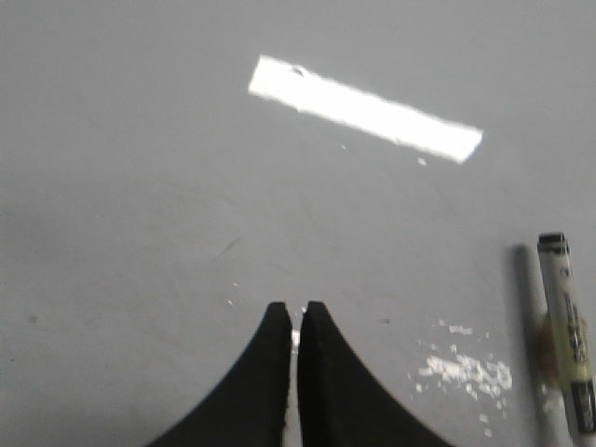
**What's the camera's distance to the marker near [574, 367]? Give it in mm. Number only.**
232

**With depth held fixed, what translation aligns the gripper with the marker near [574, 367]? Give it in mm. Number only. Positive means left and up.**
(-139, -86)

